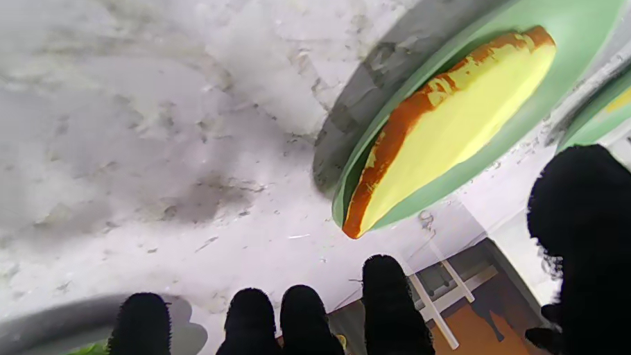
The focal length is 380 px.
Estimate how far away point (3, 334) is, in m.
0.17
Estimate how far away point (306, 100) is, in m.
0.15
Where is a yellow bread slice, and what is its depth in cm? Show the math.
Location: (423, 150)
Edges: (353, 192), (553, 40)
Apparent span = √((553 − 353)² + (192 − 40)²) = 251 px
Actual span ≈ 12.4 cm
Depth = focal length × actual span / apparent span = 380 × 12.4 / 251 = 18.8 cm
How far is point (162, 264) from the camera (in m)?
0.20
